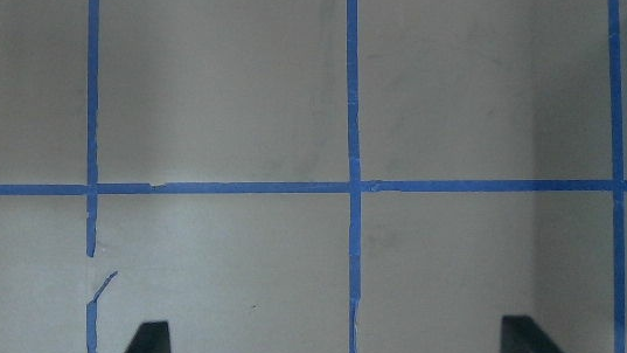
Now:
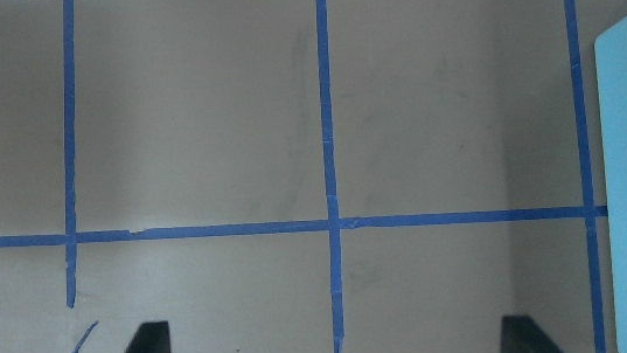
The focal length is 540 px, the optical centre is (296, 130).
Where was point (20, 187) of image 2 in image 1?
[43, 136]
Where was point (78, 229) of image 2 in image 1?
[100, 180]
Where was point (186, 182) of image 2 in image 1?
[208, 138]
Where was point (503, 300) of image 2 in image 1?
[523, 272]
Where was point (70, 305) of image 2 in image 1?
[90, 255]
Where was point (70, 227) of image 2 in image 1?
[92, 177]
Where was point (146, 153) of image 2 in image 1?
[169, 107]
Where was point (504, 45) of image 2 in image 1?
[541, 10]
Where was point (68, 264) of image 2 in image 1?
[89, 215]
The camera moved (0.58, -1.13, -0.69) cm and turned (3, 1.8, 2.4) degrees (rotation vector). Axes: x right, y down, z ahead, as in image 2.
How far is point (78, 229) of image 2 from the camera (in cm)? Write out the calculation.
Match in image 1: (100, 180)
Lens distortion: small
Without the rotation = (100, 180) rotated by (-3, -1.8, -2.4) degrees = (82, 218)
Shift in y = 218 - 229 = -11 px
Pixels from centre = 218 - 130 = 88 px
Depth = (focal length * move down - pixels from centre * move ahead) / shift = (540 * (-1.13) - 88 * (-0.69)) / (-11) = (-610.2 - (-60.72)) / (-11) = -549.48 / (-11) = 50.0 cm
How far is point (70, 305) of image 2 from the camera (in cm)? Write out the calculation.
Match in image 1: (90, 255)
Lens distortion: small
Without the rotation = (90, 255) rotated by (-3, -1.8, -2.4) degrees = (73, 296)
Shift in y = 296 - 305 = -9 px, too small to triangulate
Depth by eye: about 50.4 cm
